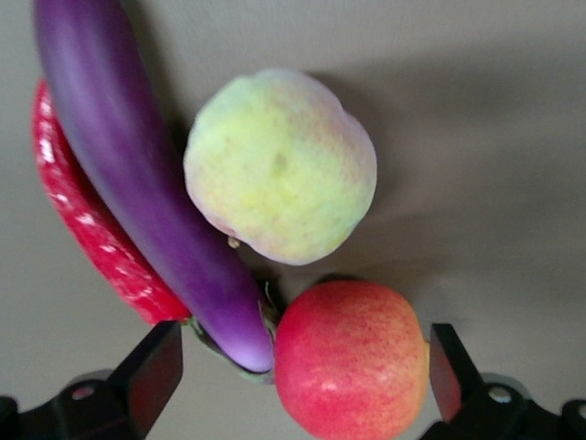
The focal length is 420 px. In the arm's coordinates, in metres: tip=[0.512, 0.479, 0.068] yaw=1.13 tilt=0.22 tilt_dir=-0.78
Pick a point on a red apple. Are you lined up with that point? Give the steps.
Red apple: at (351, 361)
Spot straight below the gripper: (325, 245)
Offset right in the picture: about 0.015 m
Offset up in the picture: about -0.025 m
Picture right, in the arm's axes = (cos(yaw), sin(yaw)) = (cos(1.13), sin(1.13)) = (0.427, 0.904)
Picture up, in the arm's axes = (-sin(yaw), cos(yaw)) = (-0.904, 0.427)
Move = offset right * picture right + offset up * picture up = 0.015 * (0.427, 0.904) + (-0.025) * (-0.904, 0.427) = (0.029, 0.003) m
New position = tip + move = (0.512, 0.479) + (0.029, 0.003) = (0.541, 0.482) m
Distance to move = sqrt(0.029^2 + 0.003^2) = 0.029 m
Lined up (within 0.02 m)? 0.029 >= 0.02, so no
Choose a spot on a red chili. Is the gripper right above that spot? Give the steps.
Red chili: at (89, 227)
Spot straight below the gripper: (325, 245)
Offset right in the picture: about -0.114 m
Offset up in the picture: about 0.023 m
Picture right, in the arm's axes = (cos(yaw), sin(yaw)) = (cos(1.13), sin(1.13)) = (0.427, 0.904)
Picture up, in the arm's axes = (-sin(yaw), cos(yaw)) = (-0.904, 0.427)
Move = offset right * picture right + offset up * picture up = -0.114 * (0.427, 0.904) + 0.023 * (-0.904, 0.427) = (-0.069, -0.093) m
New position = tip + move = (0.512, 0.479) + (-0.069, -0.093) = (0.443, 0.386) m
Distance to move = sqrt((-0.069)^2 + (-0.093)^2) = 0.116 m
Lined up (within 0.02 m)? 0.116 >= 0.02, so no
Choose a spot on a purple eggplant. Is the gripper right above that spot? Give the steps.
Purple eggplant: at (139, 166)
Spot straight below the gripper: (325, 245)
Offset right in the picture: about -0.077 m
Offset up in the picture: about 0.056 m
Picture right, in the arm's axes = (cos(yaw), sin(yaw)) = (cos(1.13), sin(1.13)) = (0.427, 0.904)
Picture up, in the arm's axes = (-sin(yaw), cos(yaw)) = (-0.904, 0.427)
Move = offset right * picture right + offset up * picture up = -0.077 * (0.427, 0.904) + 0.056 * (-0.904, 0.427) = (-0.084, -0.046) m
New position = tip + move = (0.512, 0.479) + (-0.084, -0.046) = (0.428, 0.433) m
Distance to move = sqrt((-0.084)^2 + (-0.046)^2) = 0.096 m
Lined up (within 0.02 m)? 0.096 >= 0.02, so no
